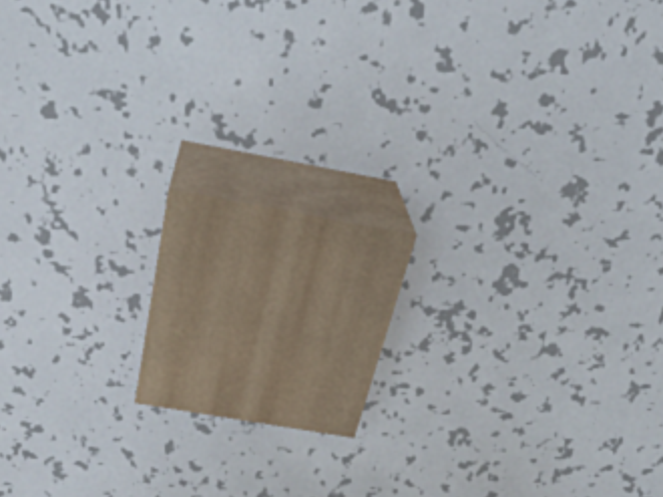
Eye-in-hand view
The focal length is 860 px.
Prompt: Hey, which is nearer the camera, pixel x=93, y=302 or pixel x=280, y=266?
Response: pixel x=280, y=266

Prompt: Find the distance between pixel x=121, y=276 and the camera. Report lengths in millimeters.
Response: 198 millimeters

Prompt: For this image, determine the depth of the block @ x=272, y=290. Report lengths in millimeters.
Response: 170 millimeters

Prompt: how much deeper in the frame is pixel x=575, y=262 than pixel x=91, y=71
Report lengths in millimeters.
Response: 27 millimeters

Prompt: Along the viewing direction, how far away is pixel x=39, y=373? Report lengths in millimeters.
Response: 207 millimeters

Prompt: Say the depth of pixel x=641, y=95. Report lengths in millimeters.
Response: 189 millimeters

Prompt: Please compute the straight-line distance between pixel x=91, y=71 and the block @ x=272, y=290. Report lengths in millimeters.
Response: 60 millimeters

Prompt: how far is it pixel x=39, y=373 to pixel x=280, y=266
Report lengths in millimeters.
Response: 79 millimeters

